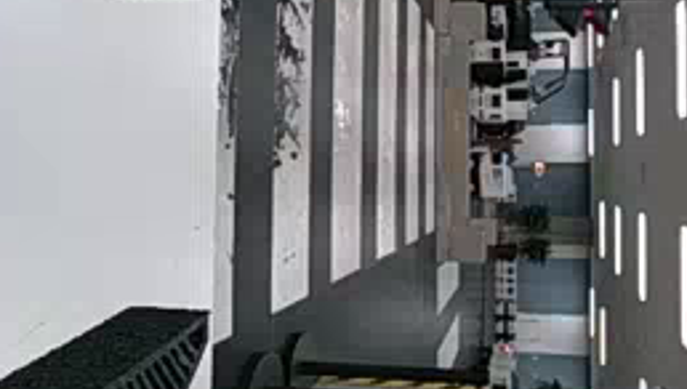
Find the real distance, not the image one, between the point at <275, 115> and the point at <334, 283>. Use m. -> 1.17
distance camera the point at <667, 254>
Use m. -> 6.48
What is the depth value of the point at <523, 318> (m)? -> 13.65
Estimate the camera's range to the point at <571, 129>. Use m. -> 12.95
